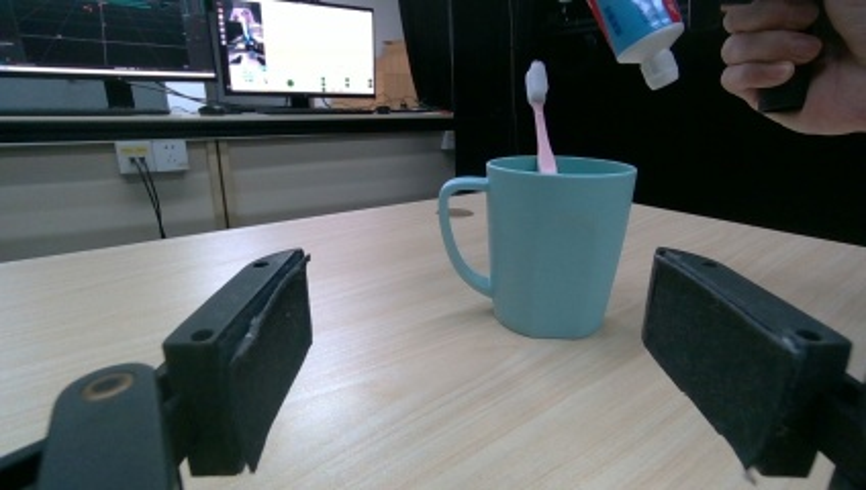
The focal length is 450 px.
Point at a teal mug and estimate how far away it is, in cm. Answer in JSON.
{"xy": [558, 213], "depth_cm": 23.6}
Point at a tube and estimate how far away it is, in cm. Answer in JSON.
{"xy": [638, 23], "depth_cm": 24.0}
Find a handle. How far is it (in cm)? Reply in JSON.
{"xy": [458, 184], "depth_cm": 27.2}
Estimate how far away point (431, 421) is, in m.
0.198
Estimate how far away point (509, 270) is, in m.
0.264
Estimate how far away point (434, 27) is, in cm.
200.9
